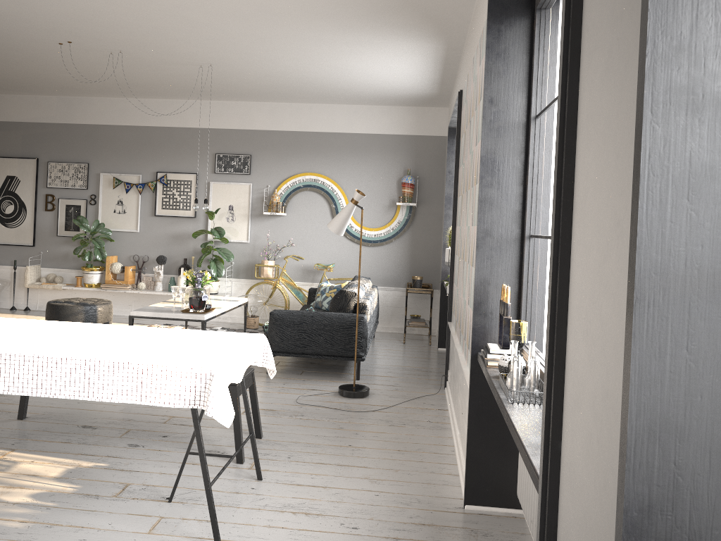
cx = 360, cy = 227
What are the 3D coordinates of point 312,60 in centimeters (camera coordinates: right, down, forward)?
(-47, -165, 612)

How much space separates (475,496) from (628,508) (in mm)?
2499

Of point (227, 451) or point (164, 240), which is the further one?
point (164, 240)

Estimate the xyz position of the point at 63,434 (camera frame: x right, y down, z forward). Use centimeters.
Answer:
(-188, 130, 393)

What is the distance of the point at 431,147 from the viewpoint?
8216 mm

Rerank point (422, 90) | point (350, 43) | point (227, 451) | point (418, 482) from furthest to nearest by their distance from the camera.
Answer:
point (422, 90)
point (350, 43)
point (227, 451)
point (418, 482)

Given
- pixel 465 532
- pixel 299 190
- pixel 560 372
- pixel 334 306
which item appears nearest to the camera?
pixel 560 372

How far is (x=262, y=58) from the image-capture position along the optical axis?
613 cm

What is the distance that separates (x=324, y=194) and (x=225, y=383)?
5.79 meters

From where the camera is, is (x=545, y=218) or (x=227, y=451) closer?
(x=545, y=218)

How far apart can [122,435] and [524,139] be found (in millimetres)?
3054

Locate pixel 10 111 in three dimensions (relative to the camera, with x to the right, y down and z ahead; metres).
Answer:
(-4.92, -1.63, 8.75)

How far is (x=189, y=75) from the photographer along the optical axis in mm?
7008

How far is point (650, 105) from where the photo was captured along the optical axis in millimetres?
854

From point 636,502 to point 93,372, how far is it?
238 centimetres

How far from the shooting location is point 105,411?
175 inches

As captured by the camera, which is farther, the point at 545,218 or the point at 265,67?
the point at 265,67

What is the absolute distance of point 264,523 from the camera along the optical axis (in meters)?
2.90

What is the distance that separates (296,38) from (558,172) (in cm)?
442

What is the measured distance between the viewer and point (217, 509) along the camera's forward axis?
9.90ft

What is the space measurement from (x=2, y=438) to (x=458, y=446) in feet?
9.19

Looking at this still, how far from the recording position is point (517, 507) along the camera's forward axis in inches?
123

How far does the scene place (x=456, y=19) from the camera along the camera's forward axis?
4725mm
